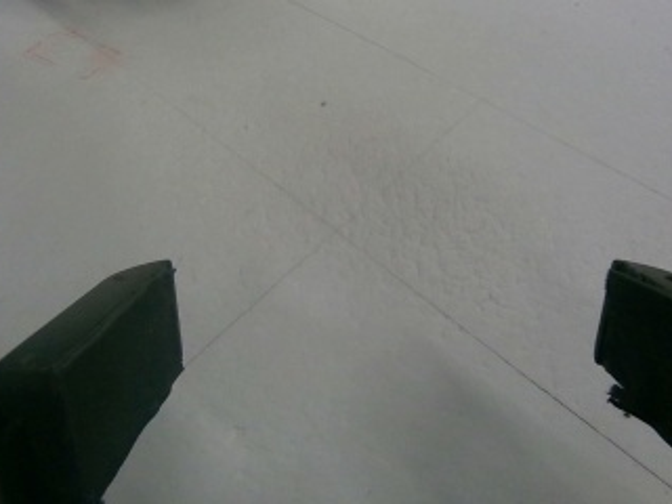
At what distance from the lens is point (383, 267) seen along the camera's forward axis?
15.6 cm

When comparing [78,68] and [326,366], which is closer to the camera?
[326,366]

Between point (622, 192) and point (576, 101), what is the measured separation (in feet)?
0.16

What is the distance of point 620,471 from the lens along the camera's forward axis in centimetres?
12.1

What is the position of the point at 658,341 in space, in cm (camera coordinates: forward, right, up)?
(7.8, 5.7, -1.6)

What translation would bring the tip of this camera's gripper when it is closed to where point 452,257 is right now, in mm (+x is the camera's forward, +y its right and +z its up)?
(45, 29, 5)

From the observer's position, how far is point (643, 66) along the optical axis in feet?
0.67

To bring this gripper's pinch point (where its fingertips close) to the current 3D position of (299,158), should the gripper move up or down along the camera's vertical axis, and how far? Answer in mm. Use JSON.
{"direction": "up", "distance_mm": 44}

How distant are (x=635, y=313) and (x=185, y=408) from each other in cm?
11.8

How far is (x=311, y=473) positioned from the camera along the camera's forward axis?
125mm

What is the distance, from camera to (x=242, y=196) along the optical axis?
0.17 meters

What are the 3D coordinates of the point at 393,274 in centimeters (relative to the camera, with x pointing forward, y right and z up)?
(15.5, 2.0, -0.7)

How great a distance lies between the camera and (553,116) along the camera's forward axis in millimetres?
190

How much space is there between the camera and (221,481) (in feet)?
0.41

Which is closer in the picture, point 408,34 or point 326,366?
point 326,366

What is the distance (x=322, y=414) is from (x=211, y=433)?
0.03 m

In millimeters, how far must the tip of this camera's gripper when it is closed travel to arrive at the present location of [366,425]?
47

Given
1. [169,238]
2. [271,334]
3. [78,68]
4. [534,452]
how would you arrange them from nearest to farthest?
[534,452] → [271,334] → [169,238] → [78,68]

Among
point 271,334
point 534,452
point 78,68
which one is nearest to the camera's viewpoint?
point 534,452

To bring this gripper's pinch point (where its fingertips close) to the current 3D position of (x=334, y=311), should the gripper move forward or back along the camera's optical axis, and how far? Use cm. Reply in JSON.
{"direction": "forward", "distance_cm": 3.7}

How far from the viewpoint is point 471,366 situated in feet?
0.45

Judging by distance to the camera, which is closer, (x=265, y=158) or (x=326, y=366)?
(x=326, y=366)

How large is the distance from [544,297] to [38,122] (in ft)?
0.72

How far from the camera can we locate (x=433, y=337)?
0.14m

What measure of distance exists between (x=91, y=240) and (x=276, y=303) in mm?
75

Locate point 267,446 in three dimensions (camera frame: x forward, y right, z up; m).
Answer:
(0.129, -0.019, -0.055)

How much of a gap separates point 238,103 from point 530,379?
160 millimetres
